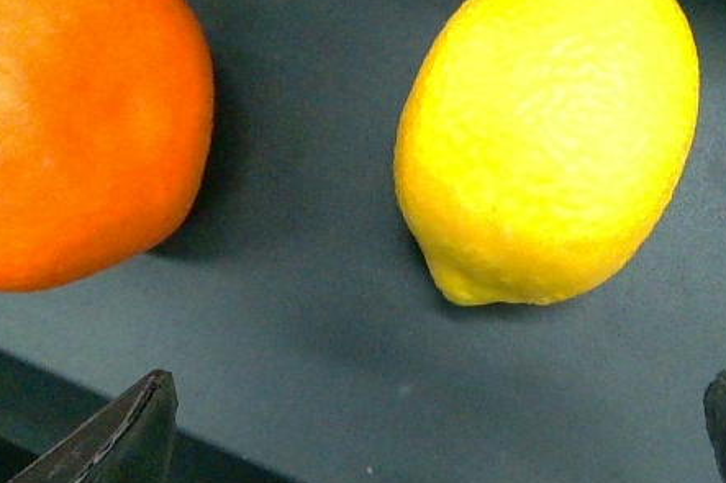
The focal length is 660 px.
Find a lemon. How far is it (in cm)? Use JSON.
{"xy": [548, 131], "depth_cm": 12.8}
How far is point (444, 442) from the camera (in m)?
0.19
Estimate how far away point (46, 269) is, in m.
0.15
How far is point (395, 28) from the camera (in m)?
0.20
